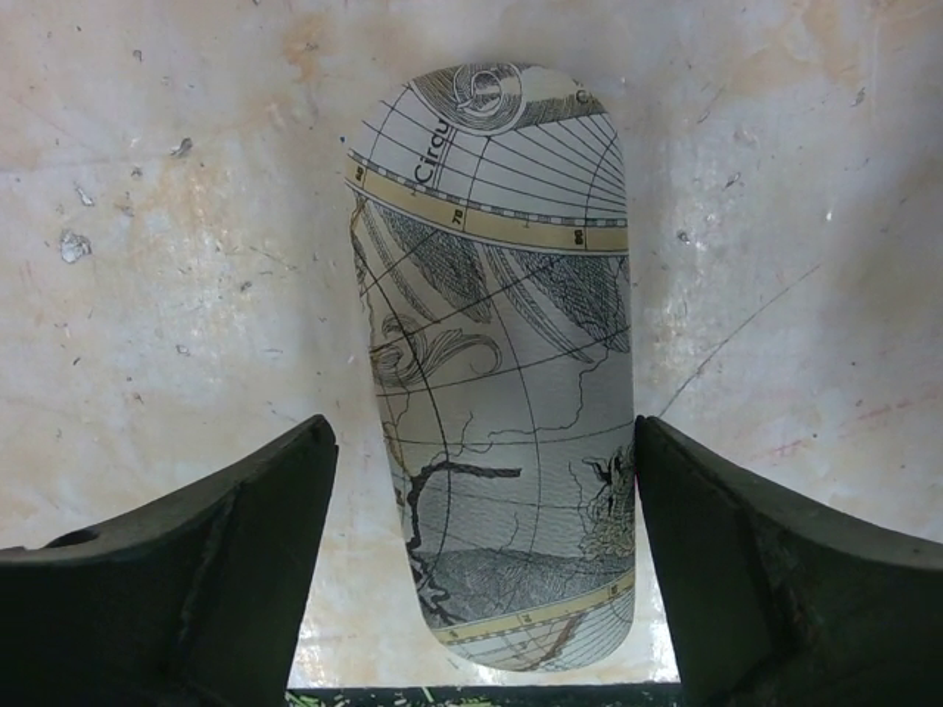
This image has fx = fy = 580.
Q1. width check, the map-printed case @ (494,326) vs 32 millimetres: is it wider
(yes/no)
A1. Yes.

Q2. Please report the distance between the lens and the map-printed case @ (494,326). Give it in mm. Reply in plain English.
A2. That's 119 millimetres.

